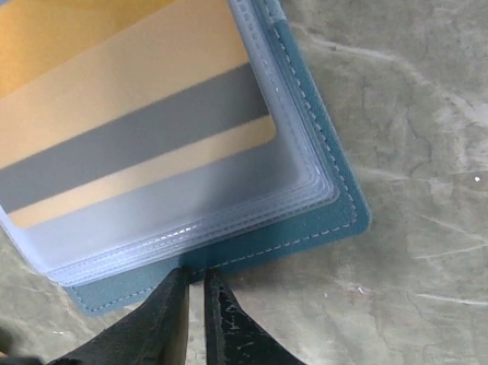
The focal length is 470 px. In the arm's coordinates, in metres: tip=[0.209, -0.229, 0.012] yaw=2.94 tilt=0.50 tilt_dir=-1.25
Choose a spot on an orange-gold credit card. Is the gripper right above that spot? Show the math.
Orange-gold credit card: pixel (93, 85)
Where the gripper would land: (201, 273)
Offset right in the picture ≈ -0.024 m
Offset up in the picture ≈ 0.061 m
Picture right, in the arm's axes = (cos(yaw), sin(yaw)) = (cos(2.94), sin(2.94)) = (-0.980, 0.200)
Picture up, in the arm's axes = (-sin(yaw), cos(yaw)) = (-0.200, -0.980)
Move = offset right · picture right + offset up · picture up = -0.024 · (-0.980, 0.200) + 0.061 · (-0.200, -0.980) = (0.011, -0.065) m
Target = tip + move = (0.209, -0.229) + (0.011, -0.065) = (0.220, -0.294) m
Length of the move = √(0.011² + (-0.065)²) = 0.066 m
Lined up (within 0.02 m)? 0.066 ≥ 0.02, so no
